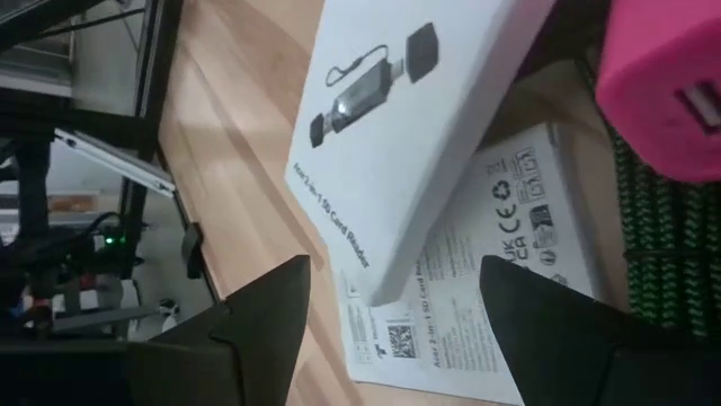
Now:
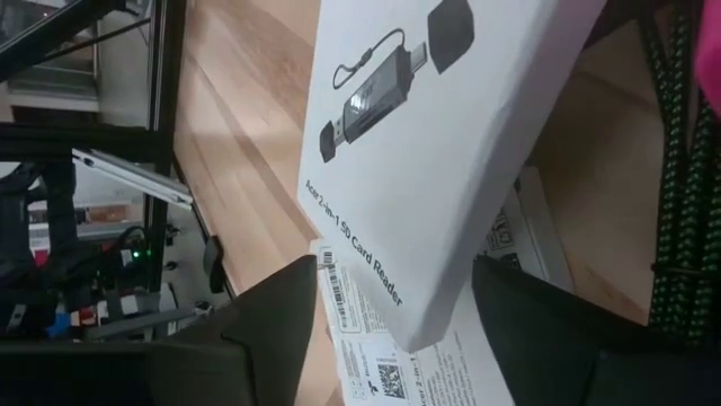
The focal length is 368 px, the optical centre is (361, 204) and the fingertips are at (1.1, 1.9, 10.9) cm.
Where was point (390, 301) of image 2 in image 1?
[358, 265]
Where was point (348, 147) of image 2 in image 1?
[335, 136]
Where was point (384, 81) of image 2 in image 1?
[369, 85]
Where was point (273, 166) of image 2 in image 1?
[261, 158]
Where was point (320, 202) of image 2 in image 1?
[306, 181]
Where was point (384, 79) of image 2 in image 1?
[369, 83]
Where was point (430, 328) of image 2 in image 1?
[392, 284]
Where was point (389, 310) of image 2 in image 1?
[360, 274]
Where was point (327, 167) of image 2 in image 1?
[315, 152]
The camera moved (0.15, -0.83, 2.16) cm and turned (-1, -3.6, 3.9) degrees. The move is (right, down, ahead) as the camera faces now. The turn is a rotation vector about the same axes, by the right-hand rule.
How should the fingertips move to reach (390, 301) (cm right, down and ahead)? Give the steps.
Match in image 1: (358, 265)
Lens distortion: small
Corrected for the turn = (358, 265) rotated by (1, 3.6, -3.9) degrees = (385, 258)
Shift in y = 258 - 301 = -43 px
Pixels from centre = 258 - 204 = 54 px
Depth = (focal length * move down - pixels from centre * move ahead) / shift = (368 * (-0.83) - 54 * 2.16) / (-43) = (-305.44 - 116.64) / (-43) = -422.08 / (-43) = 9.8 cm
Right of the camera = (x - centre x) * depth / focal length = (390 - 361) * 9.8 / 368 = 0.8 cm
Down from the camera = (y - centre y) * depth / focal length = (301 - 204) * 9.8 / 368 = 2.6 cm
Offset = (right, down, depth) - fingertips = (0.8, 2.6, 9.8) - (1.1, 1.9, 10.9) = (-0.3, 0.7, -1.1) cm
Between the fingers? yes
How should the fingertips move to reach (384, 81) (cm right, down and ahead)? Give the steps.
Match in image 1: (369, 85)
Lens distortion: small
Corrected for the turn = (369, 85) rotated by (1, 3.6, -3.9) degrees = (384, 76)
Shift in y = 76 - 81 = -5 px, too small to triangulate
Depth ≈ 9.3 cm
Right of the camera = (x - centre x) * depth / focal length = (384 - 361) * 9.3 / 368 = 0.6 cm
Down from the camera = (y - centre y) * depth / focal length = (81 - 204) * 9.3 / 368 = -3.1 cm
Offset = (right, down, depth) - fingertips = (0.6, -3.1, 9.3) - (1.1, 1.9, 10.9) = (-0.5, -5.0, -1.6) cm
Between the fingers? no
